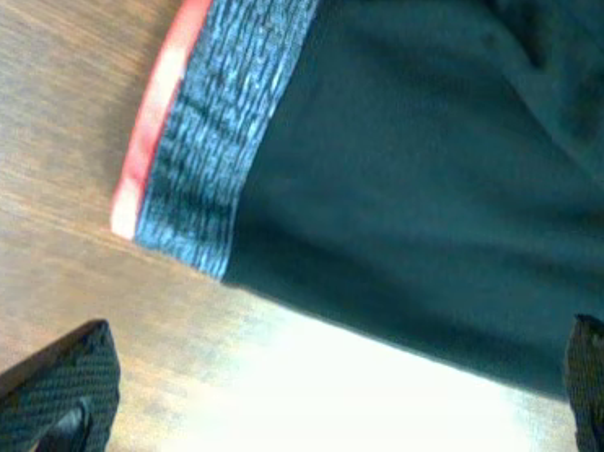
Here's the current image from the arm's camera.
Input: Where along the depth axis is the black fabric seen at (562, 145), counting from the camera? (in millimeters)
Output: 221
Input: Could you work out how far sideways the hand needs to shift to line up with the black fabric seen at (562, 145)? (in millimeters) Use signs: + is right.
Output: +91
